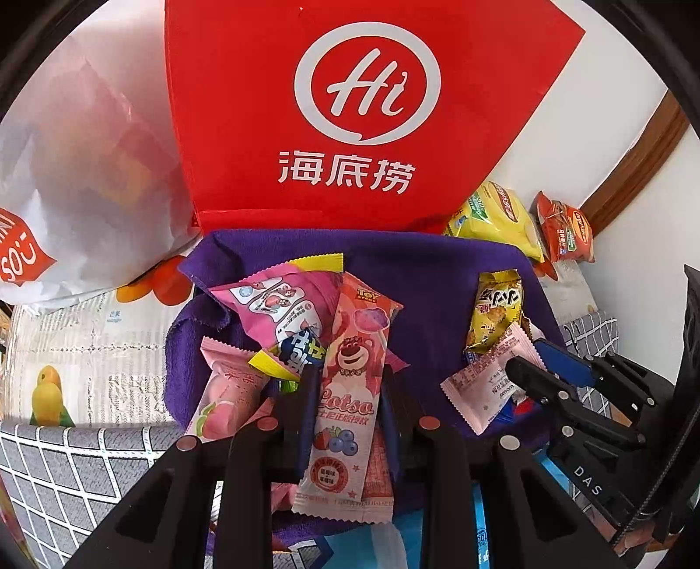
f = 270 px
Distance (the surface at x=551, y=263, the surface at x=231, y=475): 47.8 centimeters.
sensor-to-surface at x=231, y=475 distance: 5.3 centimeters.
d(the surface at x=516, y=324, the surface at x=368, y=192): 14.9 centimeters.
